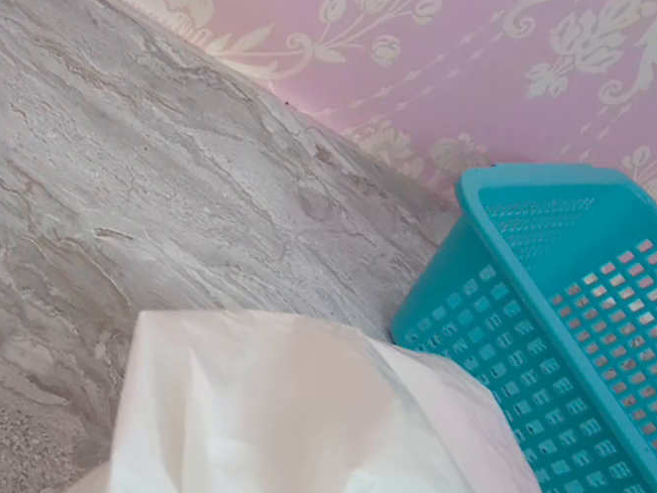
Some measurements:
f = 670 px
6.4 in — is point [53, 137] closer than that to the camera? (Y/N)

N

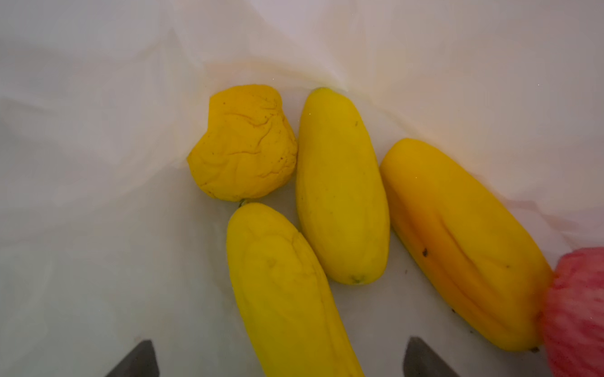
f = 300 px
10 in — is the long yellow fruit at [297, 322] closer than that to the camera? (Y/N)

Y

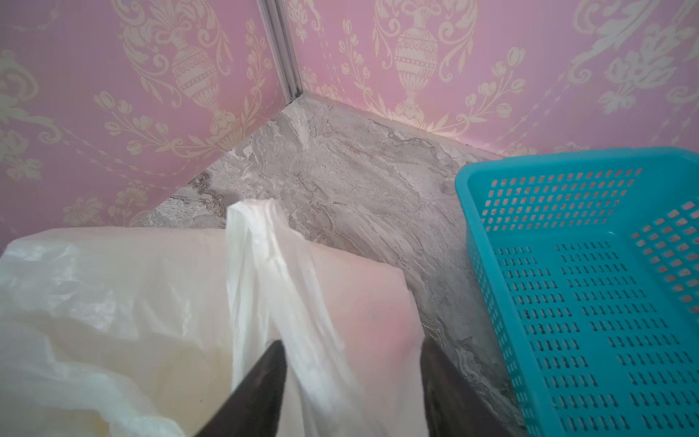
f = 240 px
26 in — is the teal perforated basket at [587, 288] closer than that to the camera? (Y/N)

Y

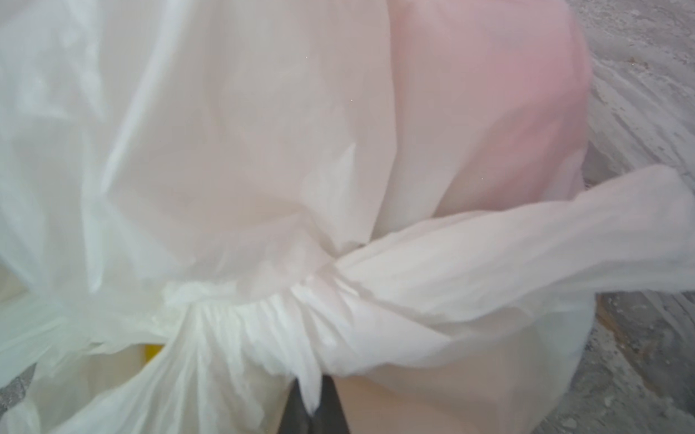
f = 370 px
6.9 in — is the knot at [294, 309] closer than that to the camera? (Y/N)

Y

